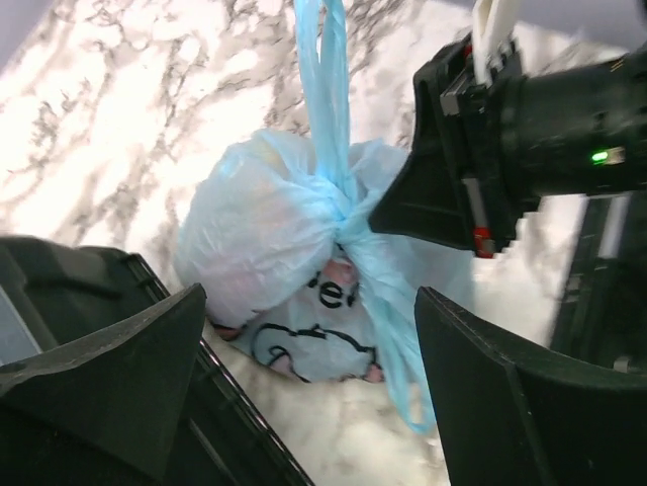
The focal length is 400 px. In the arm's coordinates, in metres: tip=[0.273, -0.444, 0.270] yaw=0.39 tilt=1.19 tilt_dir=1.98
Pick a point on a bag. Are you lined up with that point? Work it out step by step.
Bag: pixel (310, 293)
Spot straight below the gripper: (335, 340)
Offset right in the picture ≈ -0.018 m
Offset up in the picture ≈ 0.035 m
Picture right, in the arm's axes = (cos(yaw), sin(yaw)) = (cos(0.39), sin(0.39)) = (0.925, 0.380)
Picture up, in the arm's axes = (-sin(yaw), cos(yaw)) = (-0.380, 0.925)
Move = offset right × picture right + offset up × picture up = -0.018 × (0.925, 0.380) + 0.035 × (-0.380, 0.925) = (-0.030, 0.026) m
New position = tip + move = (0.273, -0.444) + (-0.030, 0.026) = (0.243, -0.418) m
Length of the move = √((-0.030)² + 0.026²) = 0.040 m
Lined up (within 0.02 m)? 0.040 ≥ 0.02, so no
